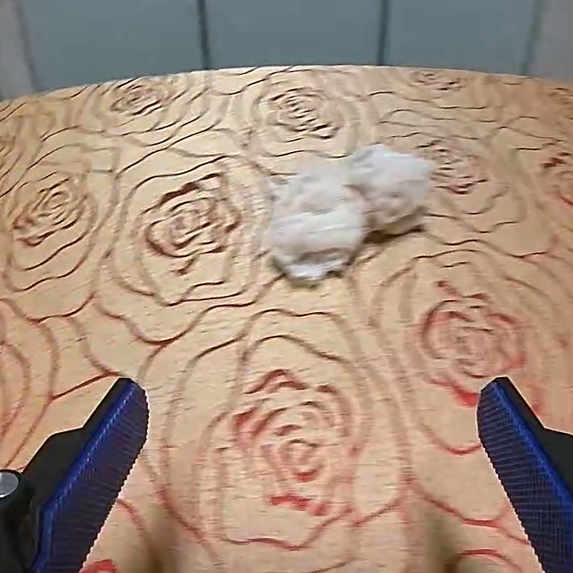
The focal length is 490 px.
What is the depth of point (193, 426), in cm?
18.5
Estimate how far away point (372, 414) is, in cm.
19.0
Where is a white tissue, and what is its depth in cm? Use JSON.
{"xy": [329, 206], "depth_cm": 24.2}
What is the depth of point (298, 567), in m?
0.146
